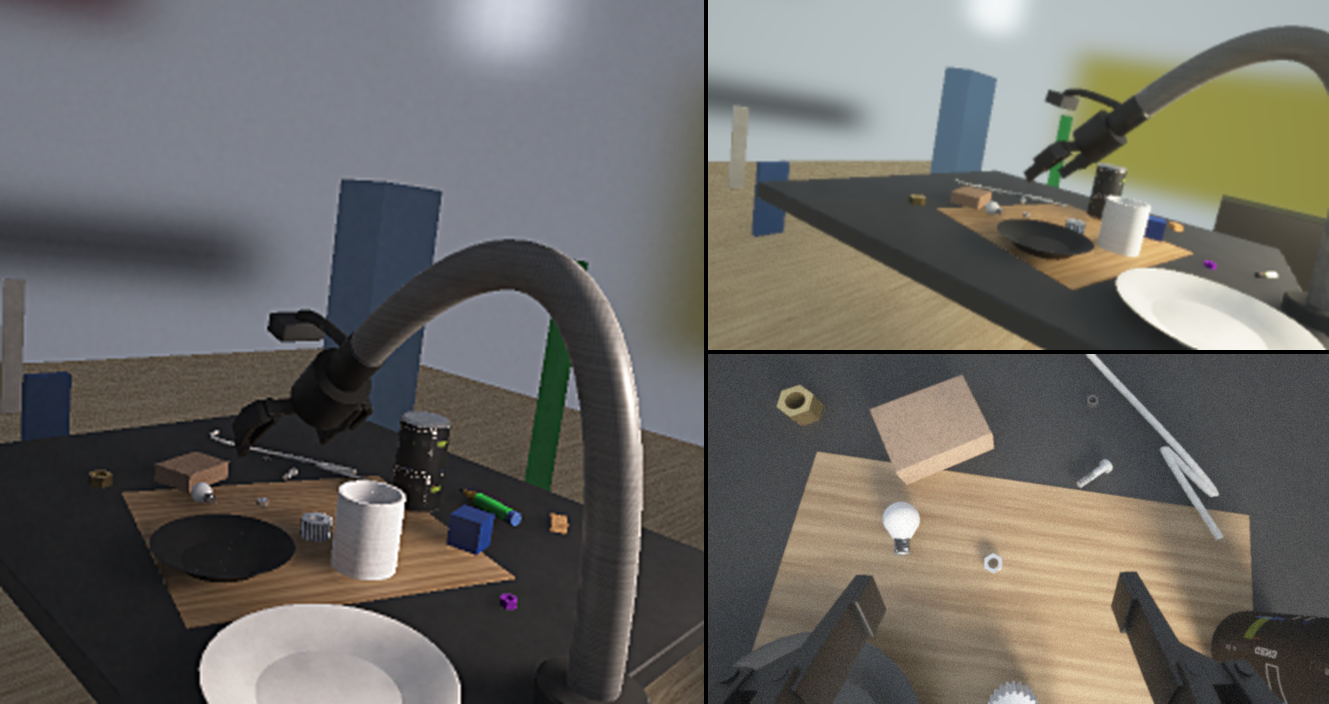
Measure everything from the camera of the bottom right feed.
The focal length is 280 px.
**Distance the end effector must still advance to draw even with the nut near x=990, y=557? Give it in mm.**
I'd say 74 mm.

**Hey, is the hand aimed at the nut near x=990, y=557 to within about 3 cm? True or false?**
false

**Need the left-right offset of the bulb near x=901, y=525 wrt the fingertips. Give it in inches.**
Probably 2.9 in left.

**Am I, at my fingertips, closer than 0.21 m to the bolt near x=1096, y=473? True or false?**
true

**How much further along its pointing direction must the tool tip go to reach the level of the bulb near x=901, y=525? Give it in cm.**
About 7.7 cm.

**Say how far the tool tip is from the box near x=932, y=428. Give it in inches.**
5.8 in.

